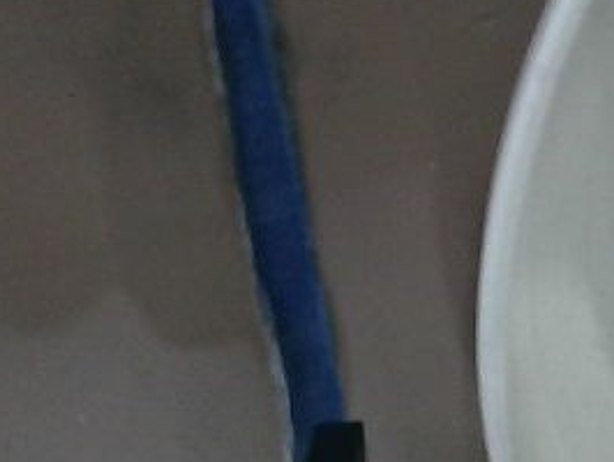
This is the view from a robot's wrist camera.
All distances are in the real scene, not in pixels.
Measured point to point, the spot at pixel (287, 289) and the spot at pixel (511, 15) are 5.0 cm apart.
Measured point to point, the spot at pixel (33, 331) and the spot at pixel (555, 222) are 7.3 cm apart.
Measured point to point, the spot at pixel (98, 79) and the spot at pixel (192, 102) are 1.2 cm apart.
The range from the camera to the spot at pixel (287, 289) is 15.5 cm.
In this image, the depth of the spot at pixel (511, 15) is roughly 14.4 cm.
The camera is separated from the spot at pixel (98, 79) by 13.7 cm.
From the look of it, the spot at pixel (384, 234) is 15.5 cm from the camera.
